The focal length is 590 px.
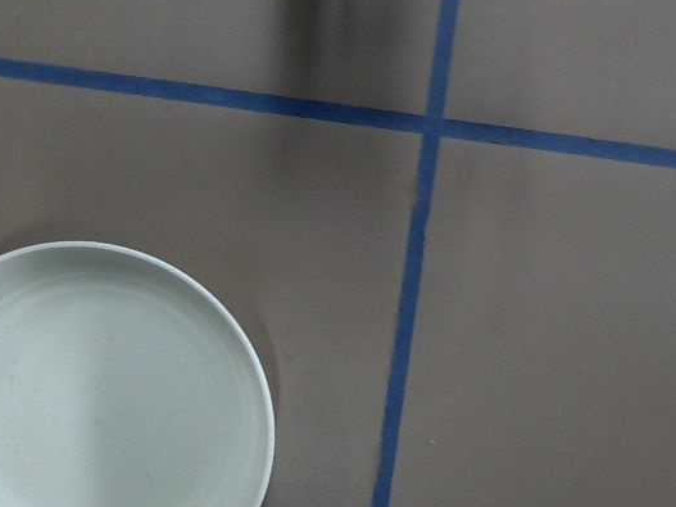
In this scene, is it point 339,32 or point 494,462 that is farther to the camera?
point 494,462

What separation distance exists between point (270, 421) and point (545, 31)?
0.262 m

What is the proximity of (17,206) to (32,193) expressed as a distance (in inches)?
0.45

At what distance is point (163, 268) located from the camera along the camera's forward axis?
322mm

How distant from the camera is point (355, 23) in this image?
0.323 metres

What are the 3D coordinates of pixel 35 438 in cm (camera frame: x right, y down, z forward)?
(-17.1, 10.4, 33.2)

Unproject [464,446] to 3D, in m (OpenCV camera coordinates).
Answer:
(0.074, 0.112, 0.345)

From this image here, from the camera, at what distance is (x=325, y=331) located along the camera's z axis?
0.338m

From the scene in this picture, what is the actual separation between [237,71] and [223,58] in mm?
10

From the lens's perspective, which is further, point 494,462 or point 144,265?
point 494,462

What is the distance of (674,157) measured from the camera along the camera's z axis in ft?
1.092

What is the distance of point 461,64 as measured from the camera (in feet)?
1.071

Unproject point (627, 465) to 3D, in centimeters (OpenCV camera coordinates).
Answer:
(16.9, 12.4, 34.8)

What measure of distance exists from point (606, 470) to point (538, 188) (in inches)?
6.70

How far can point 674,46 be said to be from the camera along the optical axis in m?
0.328

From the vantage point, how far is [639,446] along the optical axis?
0.347 m

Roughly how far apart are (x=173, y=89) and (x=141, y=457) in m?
0.207

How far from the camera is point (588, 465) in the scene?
34.8 cm

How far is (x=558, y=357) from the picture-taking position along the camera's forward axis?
342mm

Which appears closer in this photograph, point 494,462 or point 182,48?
point 182,48

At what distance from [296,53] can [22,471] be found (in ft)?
0.920
